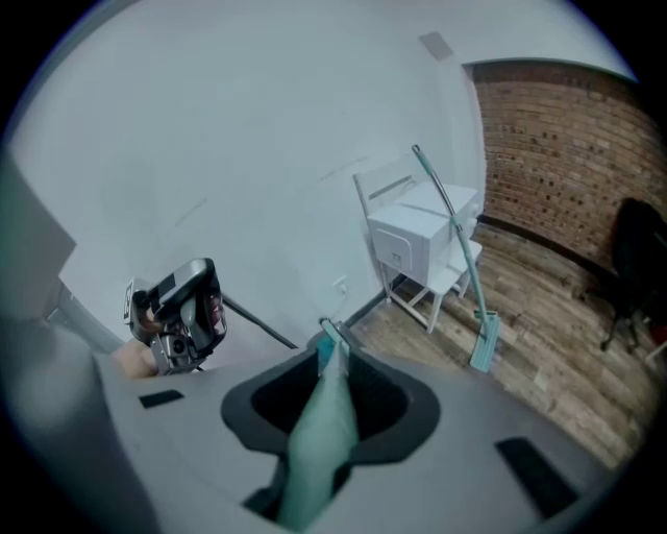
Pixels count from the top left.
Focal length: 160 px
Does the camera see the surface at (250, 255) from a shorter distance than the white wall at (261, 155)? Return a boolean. False
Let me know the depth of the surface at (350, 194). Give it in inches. I'd say 25.8 in.
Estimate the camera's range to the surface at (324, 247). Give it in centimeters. It's about 70.6 cm away.
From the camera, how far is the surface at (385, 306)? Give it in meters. The camera is 1.090 m from the surface at (385, 306).
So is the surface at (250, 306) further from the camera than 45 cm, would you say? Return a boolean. True
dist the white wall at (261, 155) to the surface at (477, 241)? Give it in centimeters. Approximately 170.2 cm.
